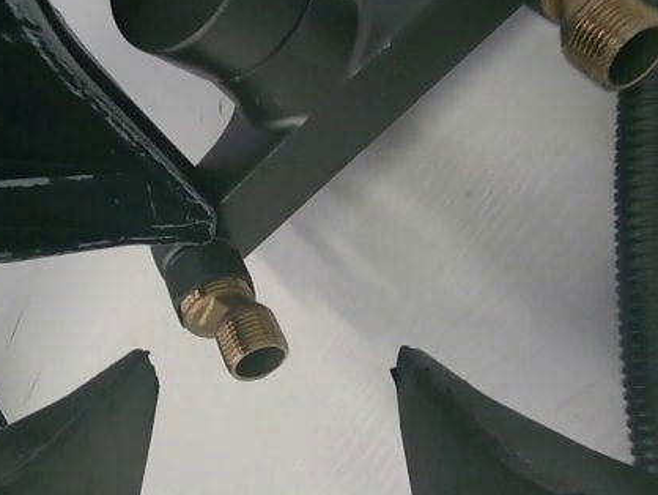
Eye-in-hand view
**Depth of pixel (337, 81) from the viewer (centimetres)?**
Close to 19 cm.

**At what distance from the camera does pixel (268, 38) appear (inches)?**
Looks like 7 in.

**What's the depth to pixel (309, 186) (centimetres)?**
I'd say 21 cm.

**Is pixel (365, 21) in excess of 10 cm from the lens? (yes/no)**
yes

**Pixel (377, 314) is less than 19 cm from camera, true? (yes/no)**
no

